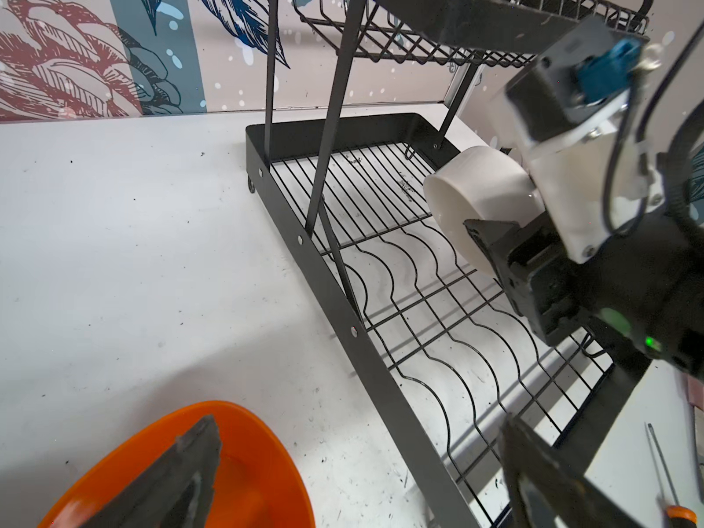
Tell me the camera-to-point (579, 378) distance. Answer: around 12.6 inches
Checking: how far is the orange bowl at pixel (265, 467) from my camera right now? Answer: around 7.6 inches
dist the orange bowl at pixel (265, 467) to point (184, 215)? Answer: around 10.0 inches
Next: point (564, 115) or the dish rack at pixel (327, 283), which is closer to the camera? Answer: point (564, 115)
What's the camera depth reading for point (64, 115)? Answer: around 15.6 inches
